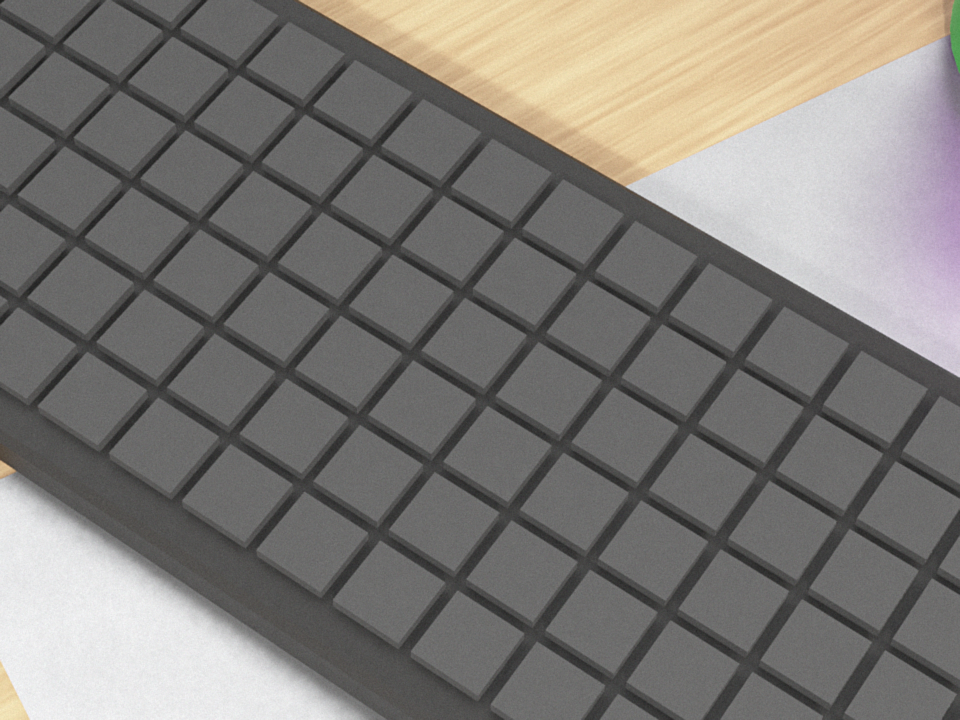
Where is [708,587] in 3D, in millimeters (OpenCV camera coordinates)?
(46, 45, 448)

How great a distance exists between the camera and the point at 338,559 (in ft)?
1.476

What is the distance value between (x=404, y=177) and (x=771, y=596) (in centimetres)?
12.5

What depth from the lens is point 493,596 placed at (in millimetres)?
446

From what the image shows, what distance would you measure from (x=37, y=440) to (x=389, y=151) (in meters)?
0.102

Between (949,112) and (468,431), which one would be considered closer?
(468,431)

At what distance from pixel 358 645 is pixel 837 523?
0.101 metres

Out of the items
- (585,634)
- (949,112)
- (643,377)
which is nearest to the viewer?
(585,634)

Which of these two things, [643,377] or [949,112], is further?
[949,112]

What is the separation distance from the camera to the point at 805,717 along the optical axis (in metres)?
0.435

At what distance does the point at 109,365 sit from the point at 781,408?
0.141 meters

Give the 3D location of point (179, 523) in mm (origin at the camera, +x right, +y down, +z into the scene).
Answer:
(-61, 33, 456)

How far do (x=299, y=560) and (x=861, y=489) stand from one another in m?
0.116

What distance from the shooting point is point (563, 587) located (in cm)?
45.1

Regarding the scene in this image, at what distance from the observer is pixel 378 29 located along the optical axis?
54.0 centimetres

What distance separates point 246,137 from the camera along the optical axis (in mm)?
502

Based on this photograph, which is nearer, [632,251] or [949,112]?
[632,251]

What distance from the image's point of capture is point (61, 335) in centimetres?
47.5

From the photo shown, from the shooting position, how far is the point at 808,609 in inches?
17.58

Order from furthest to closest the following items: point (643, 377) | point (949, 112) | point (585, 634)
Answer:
1. point (949, 112)
2. point (643, 377)
3. point (585, 634)

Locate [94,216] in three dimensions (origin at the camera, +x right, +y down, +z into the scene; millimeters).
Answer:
(-84, -31, 493)

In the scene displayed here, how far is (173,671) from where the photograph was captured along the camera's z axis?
0.455m

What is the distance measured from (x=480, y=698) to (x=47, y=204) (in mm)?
147
